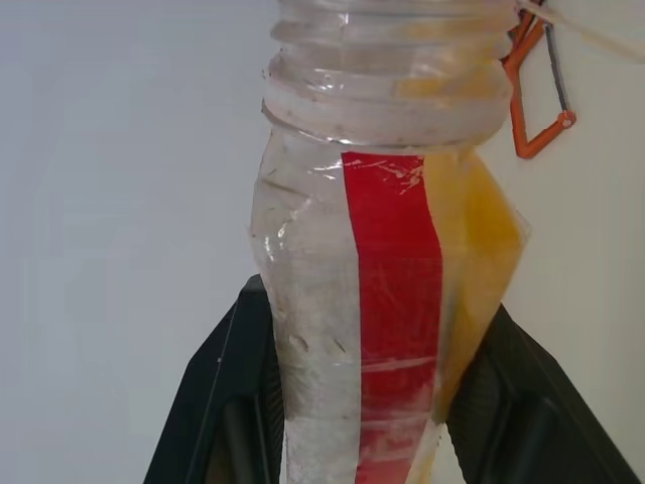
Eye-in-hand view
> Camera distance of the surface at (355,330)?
It's 2.5 in away.
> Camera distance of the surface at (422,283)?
It's 2.3 in away.
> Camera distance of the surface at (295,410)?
It's 3.0 in away.
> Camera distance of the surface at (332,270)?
It's 2.4 in away.
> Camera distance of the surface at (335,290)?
It's 2.4 in away.
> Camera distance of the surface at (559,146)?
It's 14.8 in away.
